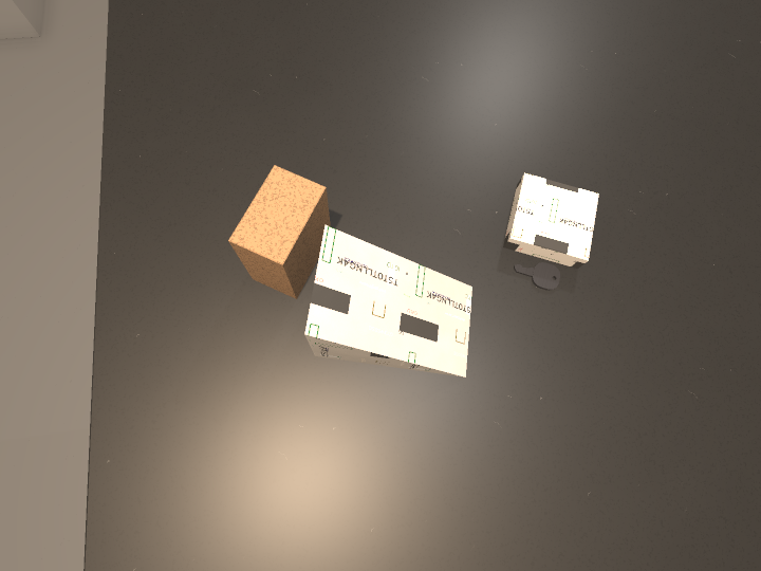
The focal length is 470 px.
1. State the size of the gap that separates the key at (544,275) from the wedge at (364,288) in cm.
4.5 centimetres
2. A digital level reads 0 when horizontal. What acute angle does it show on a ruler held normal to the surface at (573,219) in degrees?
90°
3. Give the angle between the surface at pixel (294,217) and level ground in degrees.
0°
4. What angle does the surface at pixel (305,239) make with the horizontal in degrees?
90°
